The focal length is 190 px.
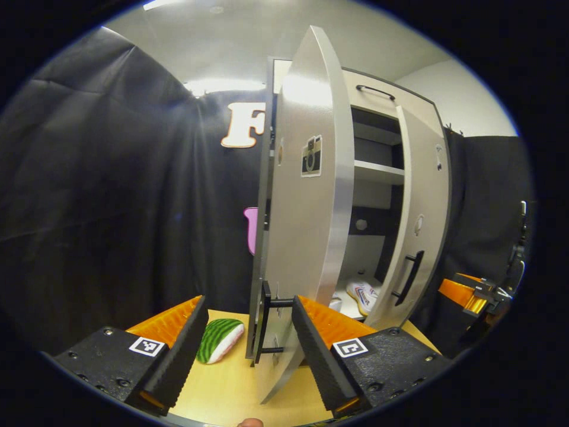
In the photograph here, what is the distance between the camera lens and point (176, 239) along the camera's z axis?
79.2cm

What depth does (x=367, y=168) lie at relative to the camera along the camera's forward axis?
0.397 m

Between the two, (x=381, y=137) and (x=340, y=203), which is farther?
(x=381, y=137)

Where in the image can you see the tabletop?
(229,391)

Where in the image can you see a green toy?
[219, 340]

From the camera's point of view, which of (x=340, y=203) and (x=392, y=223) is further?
(x=392, y=223)

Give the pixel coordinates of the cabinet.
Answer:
(377, 172)

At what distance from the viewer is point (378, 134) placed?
0.523 meters

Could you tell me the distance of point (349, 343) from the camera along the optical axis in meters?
0.068

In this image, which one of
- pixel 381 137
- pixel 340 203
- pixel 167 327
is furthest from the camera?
pixel 381 137

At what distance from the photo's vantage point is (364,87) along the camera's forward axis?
348mm

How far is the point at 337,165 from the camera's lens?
119 millimetres

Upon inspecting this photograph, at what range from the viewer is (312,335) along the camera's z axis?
3.35 inches

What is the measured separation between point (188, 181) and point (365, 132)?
0.791 meters

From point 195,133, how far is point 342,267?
3.177 feet

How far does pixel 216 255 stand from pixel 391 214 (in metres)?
0.846

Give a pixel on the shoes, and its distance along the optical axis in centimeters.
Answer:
(362,295), 51.1 centimeters

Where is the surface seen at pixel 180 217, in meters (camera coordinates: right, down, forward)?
(-0.491, 0.021, 0.804)

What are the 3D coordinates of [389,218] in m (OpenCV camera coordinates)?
(0.420, 0.021, 0.676)

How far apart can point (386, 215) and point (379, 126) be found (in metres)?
0.389

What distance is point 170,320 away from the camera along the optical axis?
3.25 inches
